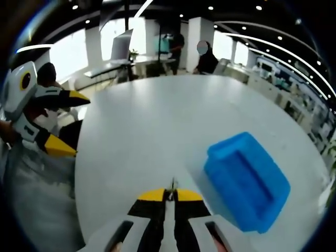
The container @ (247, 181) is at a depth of 17.0 centimetres.
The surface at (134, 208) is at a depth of 6.2 centimetres.
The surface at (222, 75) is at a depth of 157.0 centimetres.
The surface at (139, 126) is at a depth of 28.7 centimetres.
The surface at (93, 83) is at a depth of 300.7 centimetres.
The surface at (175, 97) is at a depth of 42.1 centimetres.
